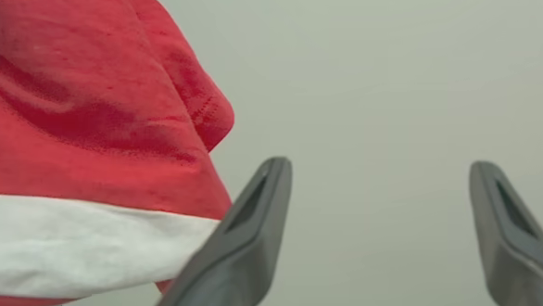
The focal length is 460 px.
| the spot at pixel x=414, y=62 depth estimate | 25 in |
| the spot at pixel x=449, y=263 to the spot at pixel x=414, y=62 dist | 13 in |
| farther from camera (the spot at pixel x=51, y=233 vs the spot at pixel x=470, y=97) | The spot at pixel x=470, y=97 |
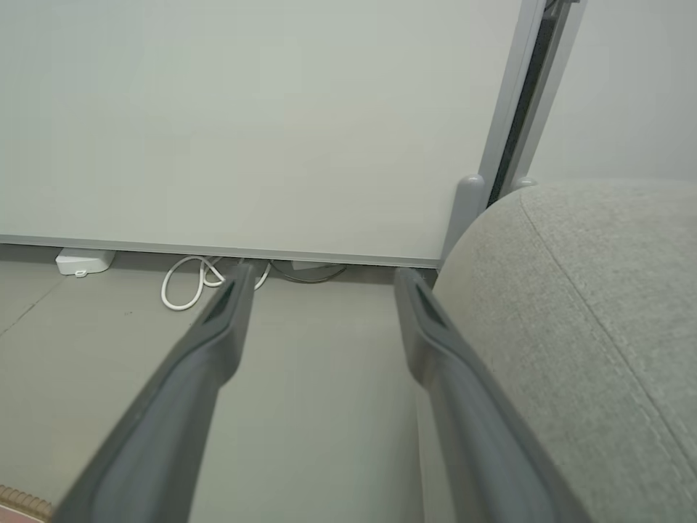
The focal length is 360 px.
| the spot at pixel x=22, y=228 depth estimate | 25 in |
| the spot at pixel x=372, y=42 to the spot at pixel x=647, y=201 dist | 14 in |
